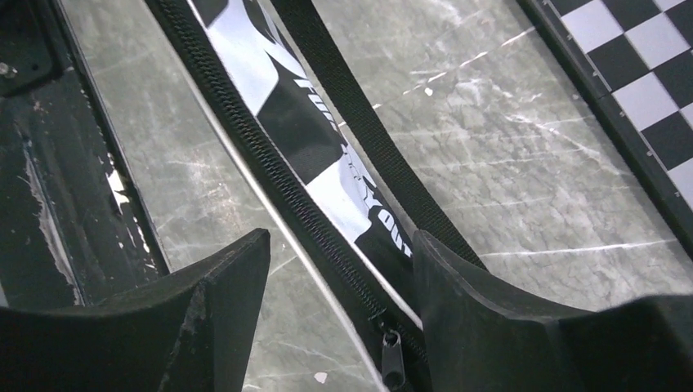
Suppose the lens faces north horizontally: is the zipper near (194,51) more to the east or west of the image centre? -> west
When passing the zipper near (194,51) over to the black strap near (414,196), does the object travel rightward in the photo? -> yes
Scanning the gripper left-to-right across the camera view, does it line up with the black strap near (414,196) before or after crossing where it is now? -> after
